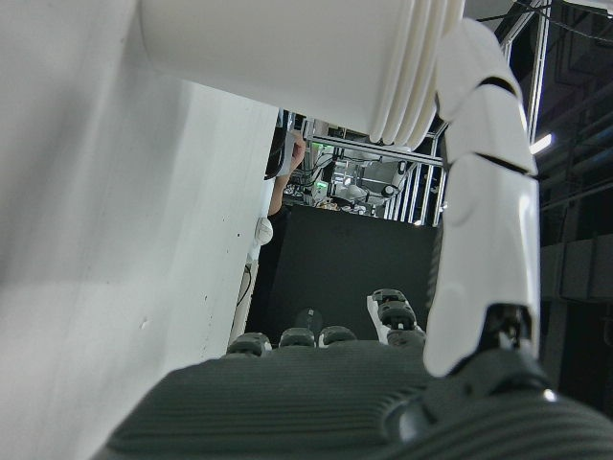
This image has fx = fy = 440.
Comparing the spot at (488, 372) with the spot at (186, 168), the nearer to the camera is the spot at (488, 372).
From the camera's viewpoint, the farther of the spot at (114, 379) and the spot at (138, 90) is the spot at (114, 379).
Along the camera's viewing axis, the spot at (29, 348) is 15.0 cm out.
